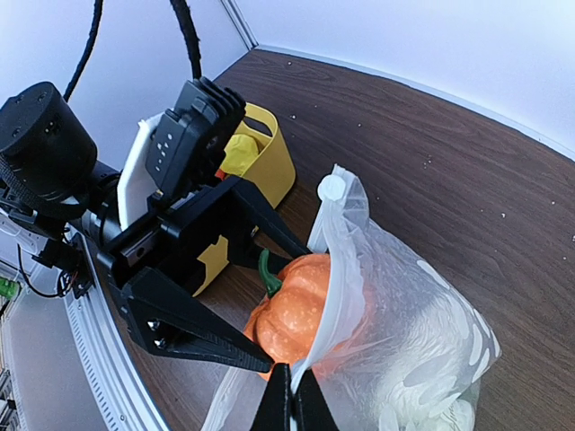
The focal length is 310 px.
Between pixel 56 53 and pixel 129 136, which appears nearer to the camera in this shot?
pixel 56 53

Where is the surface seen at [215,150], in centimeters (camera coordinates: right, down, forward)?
(-3.6, -3.0, 13.9)

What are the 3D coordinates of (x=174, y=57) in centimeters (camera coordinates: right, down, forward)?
(-32.6, -43.4, 73.0)

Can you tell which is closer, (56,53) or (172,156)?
(172,156)

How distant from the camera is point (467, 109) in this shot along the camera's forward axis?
442 millimetres

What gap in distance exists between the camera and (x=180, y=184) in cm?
13.0

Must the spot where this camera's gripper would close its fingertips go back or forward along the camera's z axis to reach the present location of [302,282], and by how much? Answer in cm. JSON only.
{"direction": "forward", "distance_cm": 5.8}

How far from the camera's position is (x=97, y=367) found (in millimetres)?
442

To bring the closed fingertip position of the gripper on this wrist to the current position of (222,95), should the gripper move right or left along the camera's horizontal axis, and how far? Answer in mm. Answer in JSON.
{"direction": "left", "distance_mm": 31}

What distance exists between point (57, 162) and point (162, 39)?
728mm

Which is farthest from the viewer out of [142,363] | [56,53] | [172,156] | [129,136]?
[129,136]

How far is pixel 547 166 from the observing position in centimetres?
34.1

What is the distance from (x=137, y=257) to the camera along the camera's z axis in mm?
148

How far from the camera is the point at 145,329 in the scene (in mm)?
138

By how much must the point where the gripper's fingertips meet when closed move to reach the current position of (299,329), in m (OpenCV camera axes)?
(0.002, 0.000, 0.044)

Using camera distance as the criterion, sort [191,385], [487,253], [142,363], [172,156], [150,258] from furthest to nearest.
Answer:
[142,363]
[191,385]
[487,253]
[150,258]
[172,156]

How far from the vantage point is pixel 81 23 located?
50.7cm

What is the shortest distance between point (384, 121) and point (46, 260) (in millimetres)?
732

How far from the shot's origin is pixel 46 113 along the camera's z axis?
0.394 feet

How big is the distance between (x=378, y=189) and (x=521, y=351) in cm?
29.4

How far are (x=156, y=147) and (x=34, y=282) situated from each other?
91.5 centimetres

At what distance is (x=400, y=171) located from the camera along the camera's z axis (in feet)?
1.417

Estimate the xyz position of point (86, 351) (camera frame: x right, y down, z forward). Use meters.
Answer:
(-0.411, 0.276, 0.471)

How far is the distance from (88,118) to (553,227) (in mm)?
985

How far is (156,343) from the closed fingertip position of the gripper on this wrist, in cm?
9.7

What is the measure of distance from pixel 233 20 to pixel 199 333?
915 mm

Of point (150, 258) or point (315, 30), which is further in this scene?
point (315, 30)
